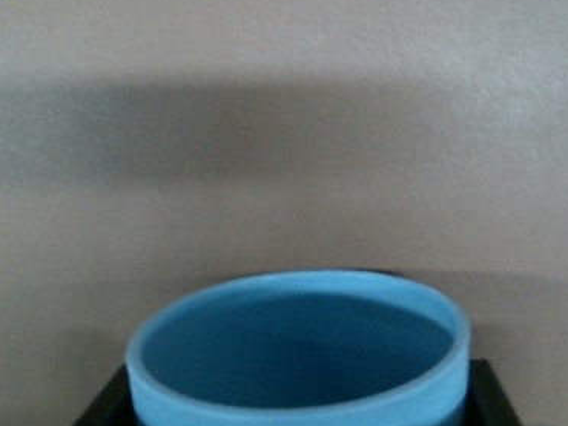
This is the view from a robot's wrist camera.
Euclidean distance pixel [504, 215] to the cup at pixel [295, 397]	3 inches
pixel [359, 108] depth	6 inches
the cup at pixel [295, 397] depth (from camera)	7 inches
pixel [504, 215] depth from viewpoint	6 inches
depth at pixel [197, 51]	7 inches
